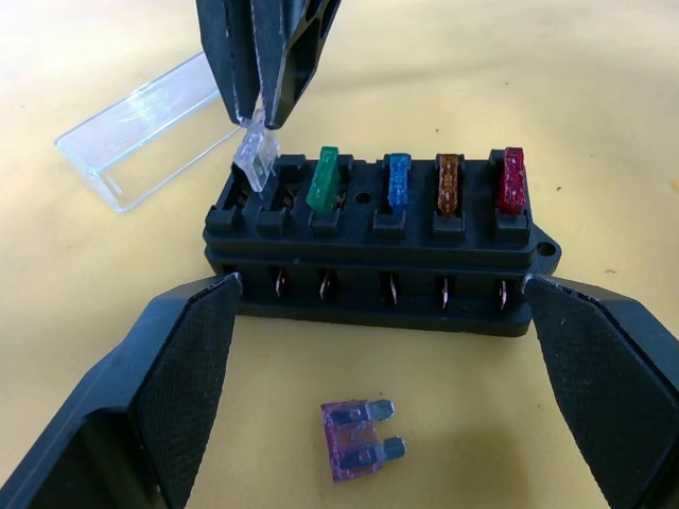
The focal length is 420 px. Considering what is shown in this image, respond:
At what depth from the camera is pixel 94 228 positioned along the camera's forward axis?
0.170 metres

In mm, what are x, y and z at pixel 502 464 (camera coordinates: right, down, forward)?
(38, 50, 98)

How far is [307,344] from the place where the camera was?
12.7cm

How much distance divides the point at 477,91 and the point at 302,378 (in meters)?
0.151

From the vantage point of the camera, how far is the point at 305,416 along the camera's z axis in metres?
0.112

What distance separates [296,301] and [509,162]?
0.072 m

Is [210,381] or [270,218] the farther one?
[270,218]

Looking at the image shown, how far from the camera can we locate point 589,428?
0.074m

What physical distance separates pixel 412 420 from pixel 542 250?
63mm

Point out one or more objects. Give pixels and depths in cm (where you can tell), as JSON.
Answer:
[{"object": "purple fuse", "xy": [361, 437], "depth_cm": 10.3}, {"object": "clear cover", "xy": [143, 132]}, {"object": "fuse box", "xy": [371, 256], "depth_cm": 11.3}, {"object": "pale fuse", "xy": [256, 159], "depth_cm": 10.5}]

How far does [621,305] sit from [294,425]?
0.081 metres

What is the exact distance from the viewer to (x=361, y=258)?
4.47 inches

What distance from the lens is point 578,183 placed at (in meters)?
0.149

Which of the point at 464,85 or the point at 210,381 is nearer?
the point at 210,381

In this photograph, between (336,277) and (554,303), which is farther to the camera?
(336,277)

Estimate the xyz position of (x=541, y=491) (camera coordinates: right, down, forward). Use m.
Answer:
(0.045, 0.054, 0.093)

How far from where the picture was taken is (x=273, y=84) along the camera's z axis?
9.7 centimetres

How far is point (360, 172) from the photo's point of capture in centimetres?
12.7
